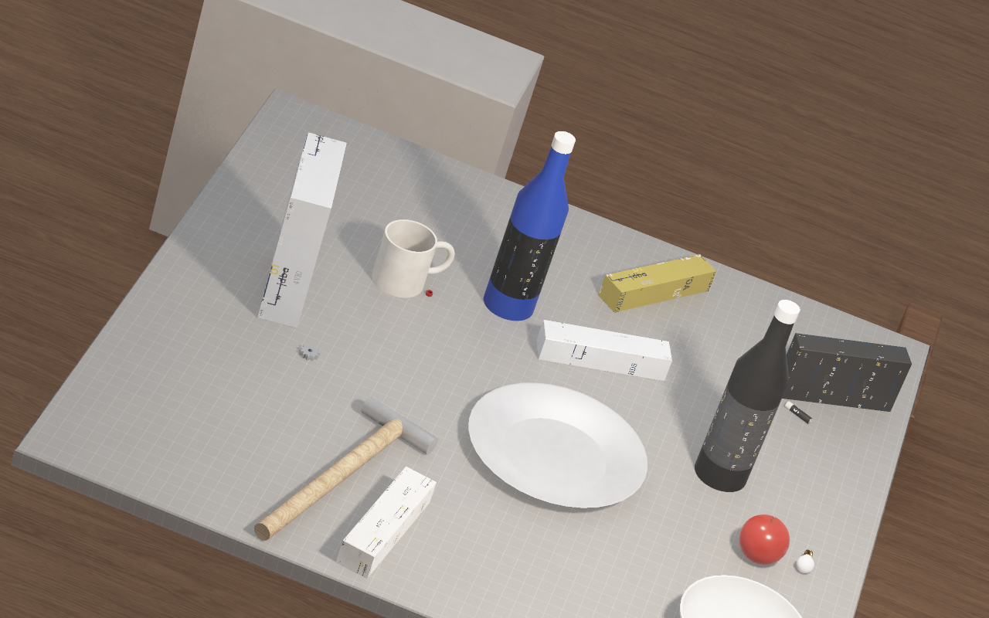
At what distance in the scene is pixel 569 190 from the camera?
19.985 feet

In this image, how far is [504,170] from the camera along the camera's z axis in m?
5.501

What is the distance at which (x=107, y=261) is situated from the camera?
5495 mm

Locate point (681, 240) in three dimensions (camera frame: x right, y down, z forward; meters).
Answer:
(0.387, -0.142, 6.055)

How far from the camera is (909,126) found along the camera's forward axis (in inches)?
262.26

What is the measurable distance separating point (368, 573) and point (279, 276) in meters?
0.514

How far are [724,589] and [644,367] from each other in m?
0.462

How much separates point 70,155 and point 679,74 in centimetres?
152.6

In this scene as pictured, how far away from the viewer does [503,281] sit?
164.31 inches

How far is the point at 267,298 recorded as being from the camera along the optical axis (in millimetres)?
4034

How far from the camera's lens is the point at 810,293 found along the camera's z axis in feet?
19.780

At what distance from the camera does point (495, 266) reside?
4185mm

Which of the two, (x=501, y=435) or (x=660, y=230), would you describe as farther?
(x=660, y=230)

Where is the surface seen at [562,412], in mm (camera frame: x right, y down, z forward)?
(95, 143, 4056)

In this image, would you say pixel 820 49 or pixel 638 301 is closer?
pixel 638 301

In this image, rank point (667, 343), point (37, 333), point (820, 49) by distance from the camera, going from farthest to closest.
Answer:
point (820, 49) → point (37, 333) → point (667, 343)

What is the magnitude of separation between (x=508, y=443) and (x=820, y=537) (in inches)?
17.64
